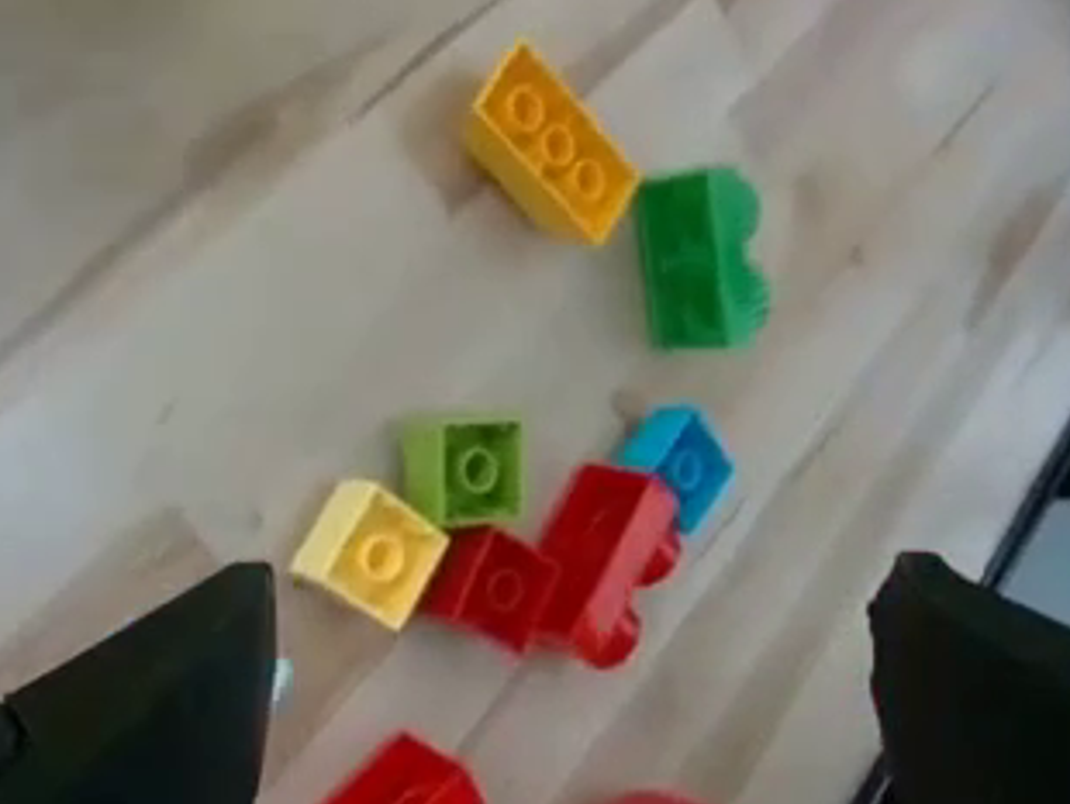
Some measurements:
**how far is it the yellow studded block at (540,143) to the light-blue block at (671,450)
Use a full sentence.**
The light-blue block at (671,450) lies at a distance from the yellow studded block at (540,143) of about 118 mm.

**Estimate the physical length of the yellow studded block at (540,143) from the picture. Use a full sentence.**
The maximum extent of the yellow studded block at (540,143) is roughly 62 mm.

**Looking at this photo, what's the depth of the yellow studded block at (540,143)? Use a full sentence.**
From the lens, the yellow studded block at (540,143) is about 349 mm away.

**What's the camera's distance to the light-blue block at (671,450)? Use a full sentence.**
The camera is separated from the light-blue block at (671,450) by 394 mm.

